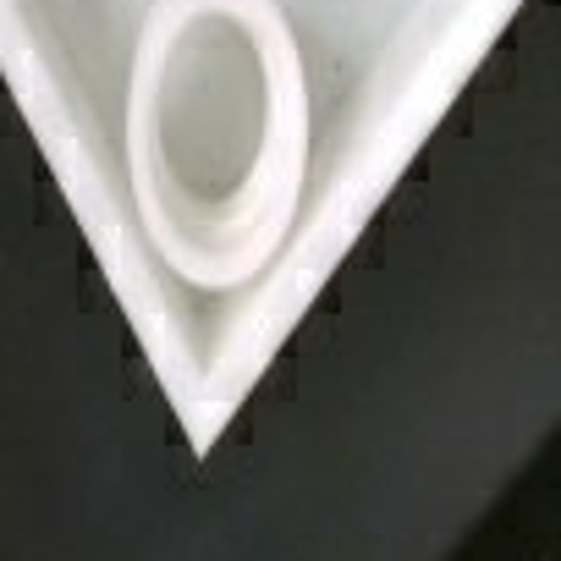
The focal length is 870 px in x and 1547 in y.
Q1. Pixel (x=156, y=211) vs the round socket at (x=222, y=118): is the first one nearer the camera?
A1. yes

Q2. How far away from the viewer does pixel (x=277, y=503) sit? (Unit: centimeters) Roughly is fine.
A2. 20 centimeters.

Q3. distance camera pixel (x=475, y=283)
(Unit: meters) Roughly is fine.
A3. Roughly 0.20 meters from the viewpoint.

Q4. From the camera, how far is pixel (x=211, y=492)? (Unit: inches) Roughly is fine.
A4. Around 8 inches.

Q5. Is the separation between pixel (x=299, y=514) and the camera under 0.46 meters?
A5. yes

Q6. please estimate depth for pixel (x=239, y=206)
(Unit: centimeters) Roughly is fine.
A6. Close to 17 centimeters.

